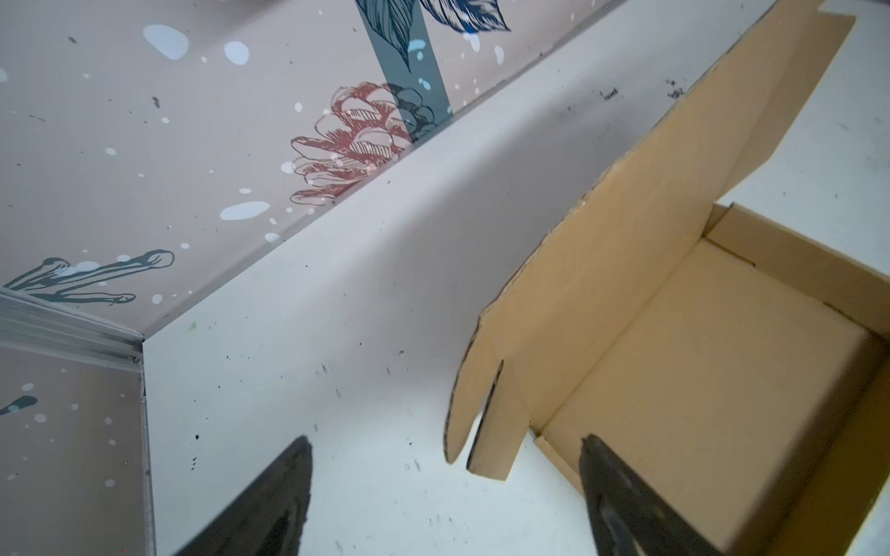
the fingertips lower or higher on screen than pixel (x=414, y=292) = lower
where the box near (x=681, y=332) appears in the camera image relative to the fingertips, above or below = above
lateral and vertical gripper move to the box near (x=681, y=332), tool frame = right: 23.5 cm, down: 10.1 cm
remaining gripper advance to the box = 18.6 cm
